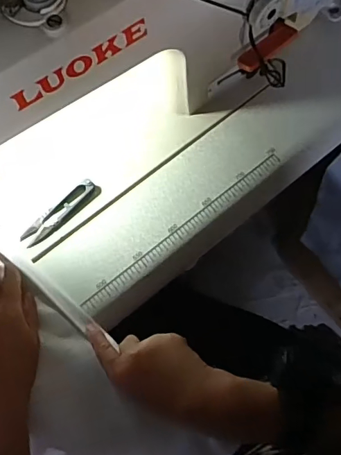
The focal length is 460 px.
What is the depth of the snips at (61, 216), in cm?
52.7
